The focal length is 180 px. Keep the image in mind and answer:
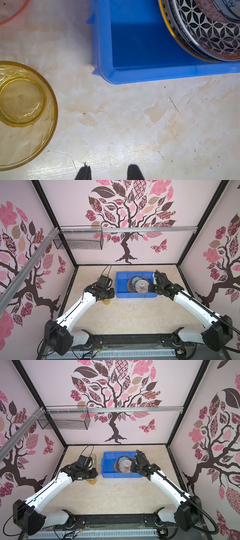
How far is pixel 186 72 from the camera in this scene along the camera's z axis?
0.639 ft

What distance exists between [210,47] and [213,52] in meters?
0.015

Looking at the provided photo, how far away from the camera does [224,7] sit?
20.9cm

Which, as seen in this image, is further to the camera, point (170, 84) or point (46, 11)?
point (170, 84)

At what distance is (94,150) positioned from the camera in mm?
266

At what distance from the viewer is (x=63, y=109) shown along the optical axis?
0.244 m

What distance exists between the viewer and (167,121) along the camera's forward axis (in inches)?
12.20

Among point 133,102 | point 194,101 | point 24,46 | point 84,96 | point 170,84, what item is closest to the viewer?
point 24,46

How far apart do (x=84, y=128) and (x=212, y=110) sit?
239mm

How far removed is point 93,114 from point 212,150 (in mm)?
240

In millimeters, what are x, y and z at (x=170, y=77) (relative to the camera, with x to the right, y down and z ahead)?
(52, -13, 188)

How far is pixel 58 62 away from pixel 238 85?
1.128 feet

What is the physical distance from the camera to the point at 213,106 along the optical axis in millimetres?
346

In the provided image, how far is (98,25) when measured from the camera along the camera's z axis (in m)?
0.156

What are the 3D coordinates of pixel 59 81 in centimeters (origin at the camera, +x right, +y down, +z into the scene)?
(-8.3, -1.1, 23.9)

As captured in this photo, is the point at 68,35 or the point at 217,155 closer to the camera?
the point at 68,35

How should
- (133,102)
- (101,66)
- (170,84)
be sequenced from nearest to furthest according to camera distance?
(101,66)
(133,102)
(170,84)

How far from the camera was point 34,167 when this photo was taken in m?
0.236

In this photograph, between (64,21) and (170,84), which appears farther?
(170,84)

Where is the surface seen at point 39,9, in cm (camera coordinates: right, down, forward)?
(-10.7, -10.0, 22.2)

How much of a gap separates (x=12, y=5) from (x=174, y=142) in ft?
1.025

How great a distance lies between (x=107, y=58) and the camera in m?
0.161

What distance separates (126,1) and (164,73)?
0.137m
